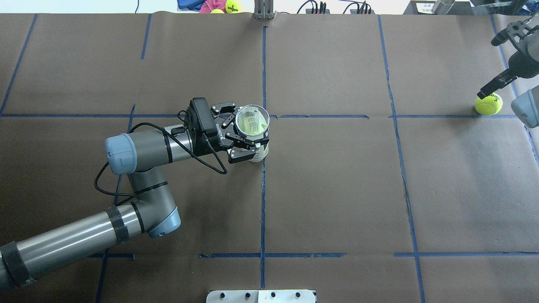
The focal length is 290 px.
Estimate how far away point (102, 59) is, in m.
0.972
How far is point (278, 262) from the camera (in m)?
0.748
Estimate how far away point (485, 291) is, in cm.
73.3
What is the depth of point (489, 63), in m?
0.976
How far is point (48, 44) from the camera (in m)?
0.984
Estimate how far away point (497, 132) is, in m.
0.889
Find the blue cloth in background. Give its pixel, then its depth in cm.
(182, 5), 117.6 cm
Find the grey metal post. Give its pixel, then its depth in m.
(263, 9), 0.991 m
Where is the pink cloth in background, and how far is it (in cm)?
(209, 5), 115.9 cm
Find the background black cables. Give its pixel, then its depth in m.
(322, 9), 1.106 m
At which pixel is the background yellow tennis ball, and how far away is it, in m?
(231, 6), 1.122 m
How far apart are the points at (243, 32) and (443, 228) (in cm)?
86.2
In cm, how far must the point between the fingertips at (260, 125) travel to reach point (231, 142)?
9.2
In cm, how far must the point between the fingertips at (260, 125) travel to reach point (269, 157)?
17.2
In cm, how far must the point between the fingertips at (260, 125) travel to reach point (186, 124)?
18.5
